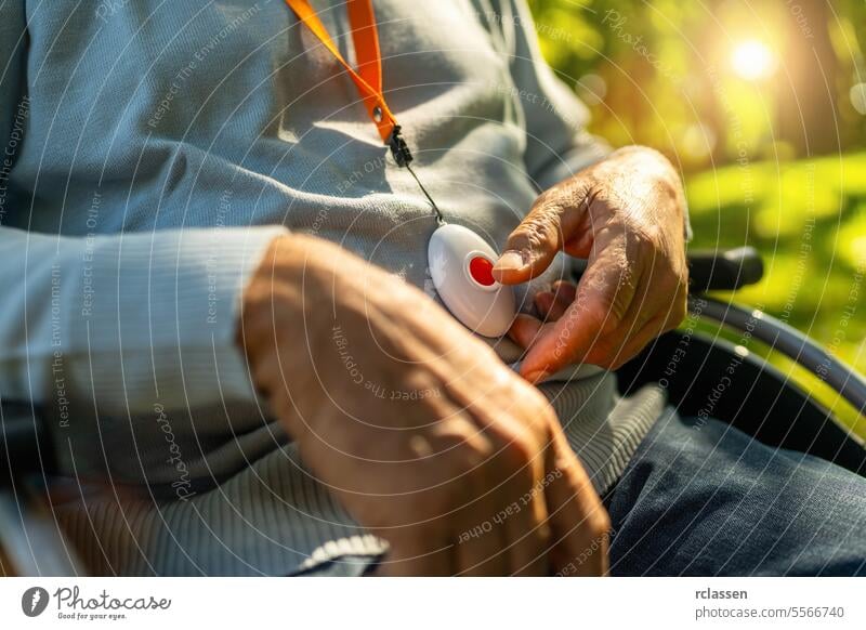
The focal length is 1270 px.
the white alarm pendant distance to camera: 60.1 cm
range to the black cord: 61.7 cm
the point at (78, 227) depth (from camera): 58.0 cm
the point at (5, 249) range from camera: 54.4 cm
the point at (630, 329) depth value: 64.0 cm
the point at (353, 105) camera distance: 61.7 cm
